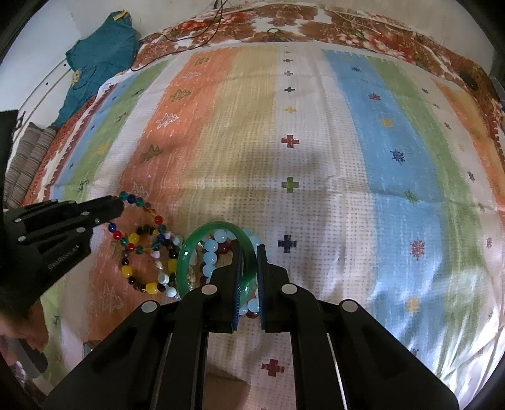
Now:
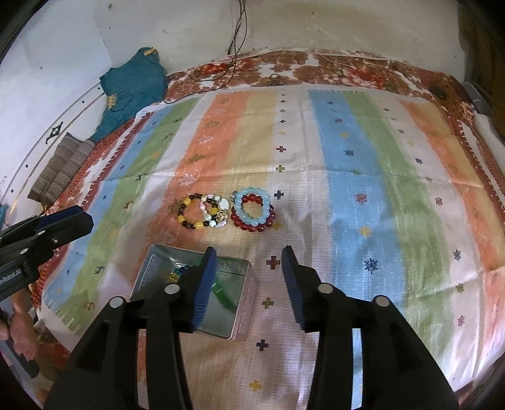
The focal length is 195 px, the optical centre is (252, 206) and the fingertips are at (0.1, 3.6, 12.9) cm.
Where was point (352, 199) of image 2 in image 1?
[406, 252]
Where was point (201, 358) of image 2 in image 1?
out of view
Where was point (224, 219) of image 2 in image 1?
[190, 284]
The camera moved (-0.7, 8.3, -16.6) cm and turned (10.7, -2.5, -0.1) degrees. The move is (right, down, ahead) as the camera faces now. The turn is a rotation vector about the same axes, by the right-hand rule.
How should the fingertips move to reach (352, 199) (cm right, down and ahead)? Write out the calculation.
Same point in image 1: (406, 252)
Lens distortion: too large to triangulate
Depth ≈ 29.3 cm
Right of the camera ≈ 16.6 cm
Down from the camera ≈ -1.2 cm
From the fingertips = (right, down, depth) - fingertips = (16.6, -1.2, 29.3) - (0.1, 3.6, 12.9) = (16.5, -4.8, 16.4) cm
Between the fingers? no
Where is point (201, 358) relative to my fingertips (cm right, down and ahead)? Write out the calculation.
Same point in image 1: out of view, so can't triangulate
Depth ≈ 18.9 cm
Right of the camera ≈ -6.6 cm
Down from the camera ≈ 19.8 cm
From the fingertips = (right, down, depth) - fingertips = (-6.6, 19.8, 18.9) - (0.1, 3.6, 12.9) = (-6.7, 16.2, 6.0) cm
Between the fingers? no
